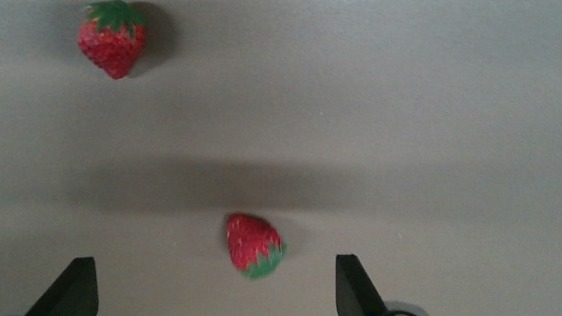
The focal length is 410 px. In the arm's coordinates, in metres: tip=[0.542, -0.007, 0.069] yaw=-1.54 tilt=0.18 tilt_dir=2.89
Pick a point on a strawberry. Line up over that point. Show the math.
Strawberry: pixel (111, 38)
Going straight down, the gripper lands at: (230, 180)
Gap right in the image ≈ -0.052 m
Gap up in the image ≈ 0.085 m
Image right, in the arm's axes = (cos(yaw), sin(yaw)) = (cos(-1.54), sin(-1.54)) = (0.031, -1.000)
Image up, in the arm's axes = (-sin(yaw), cos(yaw)) = (1.000, 0.031)
Move = gap right · image right + gap up · image up = -0.052 · (0.031, -1.000) + 0.085 · (1.000, 0.031) = (0.083, 0.055) m
Goal = tip + move = (0.542, -0.007) + (0.083, 0.055) = (0.625, 0.048) m
Distance to move = √(0.083² + 0.055²) = 0.100 m
Lined up to begin with (within 0.02 m)? 0.100 ≥ 0.02, so no
